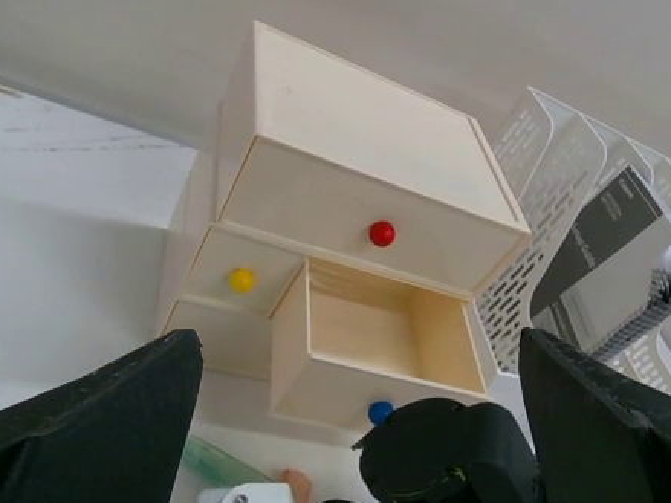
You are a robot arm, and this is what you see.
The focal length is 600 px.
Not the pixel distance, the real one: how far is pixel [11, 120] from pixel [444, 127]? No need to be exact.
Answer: 445 mm
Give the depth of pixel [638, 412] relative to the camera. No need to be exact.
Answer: 85 mm
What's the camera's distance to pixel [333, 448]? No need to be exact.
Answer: 529 mm
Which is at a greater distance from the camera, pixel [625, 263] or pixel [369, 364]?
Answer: pixel [625, 263]
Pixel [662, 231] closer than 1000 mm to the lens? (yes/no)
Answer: yes
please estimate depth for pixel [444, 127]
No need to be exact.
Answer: 524 mm
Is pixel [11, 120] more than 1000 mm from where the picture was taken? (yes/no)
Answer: no
